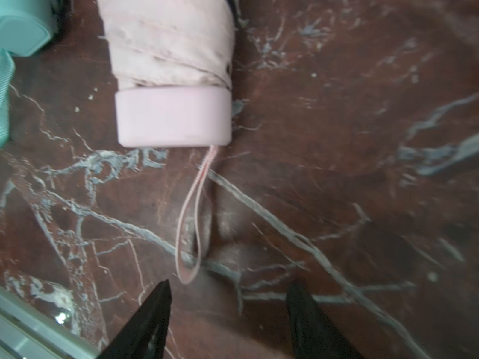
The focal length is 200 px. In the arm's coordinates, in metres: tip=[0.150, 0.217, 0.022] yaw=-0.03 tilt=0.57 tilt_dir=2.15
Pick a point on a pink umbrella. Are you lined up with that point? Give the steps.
Pink umbrella: pixel (171, 77)
Going straight down, the gripper lands at: (238, 276)
Error right in the image ≈ -0.019 m
Error up in the image ≈ 0.088 m
Image right, in the arm's axes = (cos(yaw), sin(yaw)) = (cos(-0.03), sin(-0.03)) = (1.000, -0.030)
Image up, in the arm's axes = (-sin(yaw), cos(yaw)) = (0.030, 1.000)
Move = error right · image right + error up · image up = -0.019 · (1.000, -0.030) + 0.088 · (0.030, 1.000) = (-0.016, 0.089) m
New position = tip + move = (0.150, 0.217) + (-0.016, 0.089) = (0.134, 0.306) m
Distance to move = √((-0.016)² + 0.089²) = 0.090 m
Lined up (within 0.02 m)? 0.090 ≥ 0.02, so no
